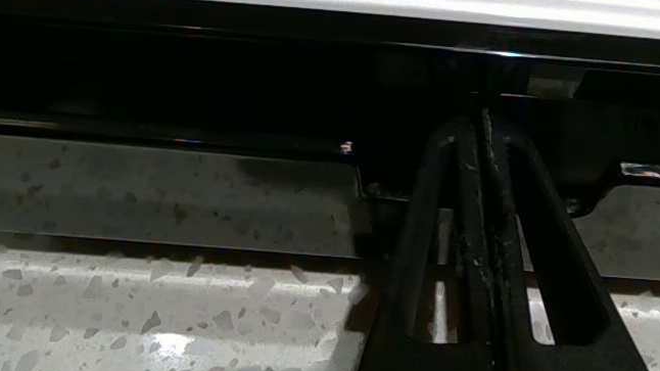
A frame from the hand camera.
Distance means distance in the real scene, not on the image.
Q: Measure point (52, 224) to point (352, 32), straight line.
A: 3.3 inches
Q: Give me the range from the camera to point (647, 119).
A: 4.5 inches
Q: Is the distance from the camera to point (90, 338) greater than the distance to point (617, 128)? Return a boolean.
A: true
